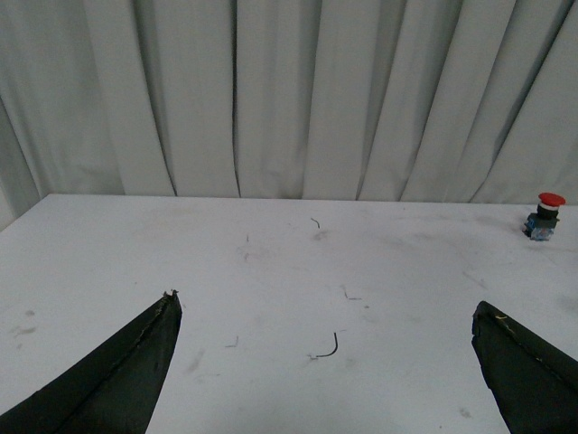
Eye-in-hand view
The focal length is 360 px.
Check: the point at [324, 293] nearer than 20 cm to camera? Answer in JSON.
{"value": false}
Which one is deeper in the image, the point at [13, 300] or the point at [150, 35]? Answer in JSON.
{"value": "point at [150, 35]"}
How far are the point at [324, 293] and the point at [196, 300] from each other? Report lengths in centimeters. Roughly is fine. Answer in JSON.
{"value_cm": 17}
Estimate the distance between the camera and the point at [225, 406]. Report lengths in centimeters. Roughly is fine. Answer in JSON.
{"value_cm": 34}
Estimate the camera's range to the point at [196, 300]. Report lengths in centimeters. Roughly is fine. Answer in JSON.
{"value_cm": 46}
